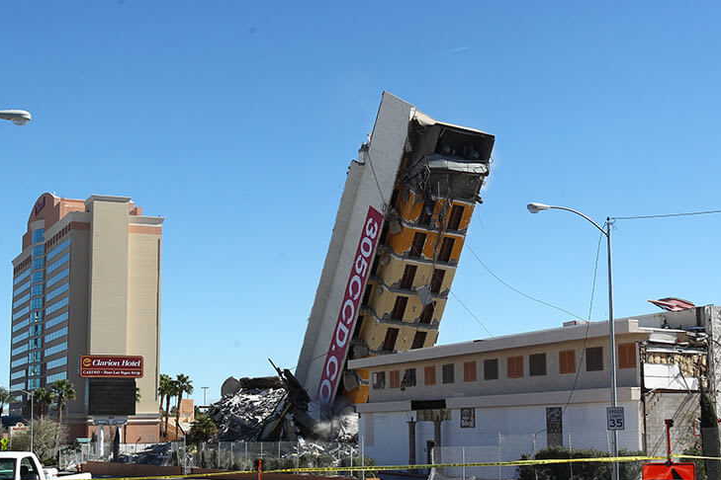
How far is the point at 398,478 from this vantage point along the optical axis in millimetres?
47502

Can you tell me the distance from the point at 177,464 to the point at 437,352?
20.8 metres

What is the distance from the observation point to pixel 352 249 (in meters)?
58.2

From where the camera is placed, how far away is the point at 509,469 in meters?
41.4

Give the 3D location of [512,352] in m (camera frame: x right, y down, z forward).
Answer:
(7.02, 5.17, 45.76)

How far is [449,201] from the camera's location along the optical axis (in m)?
54.0

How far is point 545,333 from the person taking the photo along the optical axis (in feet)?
141

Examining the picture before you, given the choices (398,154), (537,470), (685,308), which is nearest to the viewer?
(537,470)

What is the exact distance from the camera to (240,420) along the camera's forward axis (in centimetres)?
6739

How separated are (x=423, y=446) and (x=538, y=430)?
33.2ft

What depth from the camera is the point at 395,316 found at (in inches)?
2301

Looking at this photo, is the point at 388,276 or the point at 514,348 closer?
the point at 514,348

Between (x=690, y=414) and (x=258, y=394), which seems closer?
(x=690, y=414)

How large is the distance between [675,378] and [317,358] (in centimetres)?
2825

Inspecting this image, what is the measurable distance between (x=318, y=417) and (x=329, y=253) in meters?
10.4

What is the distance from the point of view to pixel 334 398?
62.3 metres

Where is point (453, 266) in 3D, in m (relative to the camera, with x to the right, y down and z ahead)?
(5.38, 1.52, 57.64)

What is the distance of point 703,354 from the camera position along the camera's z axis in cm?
4037

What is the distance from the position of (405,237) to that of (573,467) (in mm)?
21382

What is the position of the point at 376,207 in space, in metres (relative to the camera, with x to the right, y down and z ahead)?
(0.89, -1.79, 55.83)

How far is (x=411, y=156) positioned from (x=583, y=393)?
61.7 ft

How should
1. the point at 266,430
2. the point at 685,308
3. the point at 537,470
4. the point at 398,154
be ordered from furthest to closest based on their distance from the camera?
the point at 266,430
the point at 398,154
the point at 685,308
the point at 537,470
